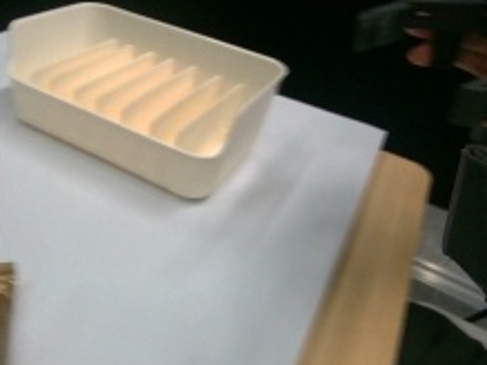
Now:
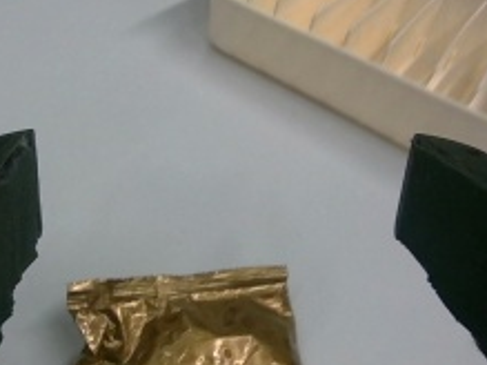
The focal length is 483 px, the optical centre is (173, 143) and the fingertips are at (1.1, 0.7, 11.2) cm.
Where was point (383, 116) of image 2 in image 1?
[131, 161]
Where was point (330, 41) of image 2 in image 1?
[89, 108]
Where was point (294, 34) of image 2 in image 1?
[65, 105]
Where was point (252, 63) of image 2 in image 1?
[46, 130]
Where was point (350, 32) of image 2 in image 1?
[101, 100]
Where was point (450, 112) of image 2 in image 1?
[167, 151]
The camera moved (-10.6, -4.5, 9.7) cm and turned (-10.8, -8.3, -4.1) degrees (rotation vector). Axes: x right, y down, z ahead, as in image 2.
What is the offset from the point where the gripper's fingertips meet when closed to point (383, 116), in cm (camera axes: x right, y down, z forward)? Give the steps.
Match in image 1: (131, 161)
Lens distortion: small
Corrected for the turn = (131, 161) rotated by (10.8, 8.3, 4.1) degrees = (203, 69)
Disparity in x = 203 - 383 = -180 px
Pixels from centre = 203 - 173 = 30 px
Depth = (focal length * move right - pixels from centre * move ahead) / disparity = (483 * (-10.6) - 30 * 9.7) / (-180) = (-5119.8 - 291) / (-180) = -5410.8 / (-180) = 30.1 cm
Right of the camera = (x - centre x) * depth / focal length = (383 - 173) * 30.1 / 483 = 13.1 cm
Down from the camera = (y - centre y) * depth / focal length = (116 - 143) * 30.1 / 483 = -1.7 cm
Offset = (right, down, depth) - fingertips = (13.1, -1.7, 30.1) - (1.1, 0.7, 11.2) = (12.0, -2.4, 18.9) cm
Between the fingers? no
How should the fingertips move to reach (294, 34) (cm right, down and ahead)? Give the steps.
Match in image 1: (65, 105)
Lens distortion: small
Corrected for the turn = (65, 105) rotated by (10.8, 8.3, 4.1) degrees = (141, 7)
Disparity in x = 141 - 294 = -153 px
Pixels from centre = 141 - 173 = -32 px
Depth = (focal length * move right - pixels from centre * move ahead) / disparity = (483 * (-10.6) - (-32) * 9.7) / (-153) = (-5119.8 - (-310.4)) / (-153) = -4809.4 / (-153) = 31.4 cm
Right of the camera = (x - centre x) * depth / focal length = (294 - 173) * 31.4 / 483 = 7.9 cm
Down from the camera = (y - centre y) * depth / focal length = (34 - 143) * 31.4 / 483 = -7.1 cm
Offset = (right, down, depth) - fingertips = (7.9, -7.1, 31.4) - (1.1, 0.7, 11.2) = (6.8, -7.8, 20.2) cm
Between the fingers? no
